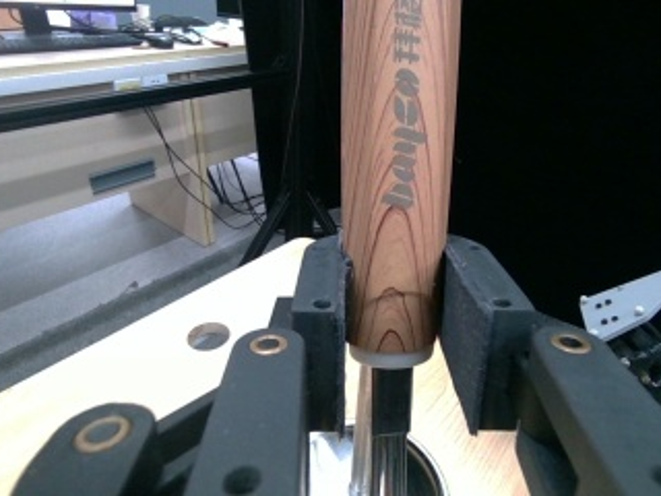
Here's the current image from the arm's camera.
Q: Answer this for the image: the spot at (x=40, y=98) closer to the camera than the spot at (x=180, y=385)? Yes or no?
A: no
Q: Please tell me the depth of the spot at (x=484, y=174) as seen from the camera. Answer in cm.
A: 122
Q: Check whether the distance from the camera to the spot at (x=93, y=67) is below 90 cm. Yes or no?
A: no
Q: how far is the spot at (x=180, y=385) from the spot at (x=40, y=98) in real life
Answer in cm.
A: 104
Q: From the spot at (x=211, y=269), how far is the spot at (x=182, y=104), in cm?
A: 58
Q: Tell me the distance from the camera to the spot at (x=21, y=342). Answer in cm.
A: 132
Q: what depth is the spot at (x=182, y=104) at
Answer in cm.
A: 149
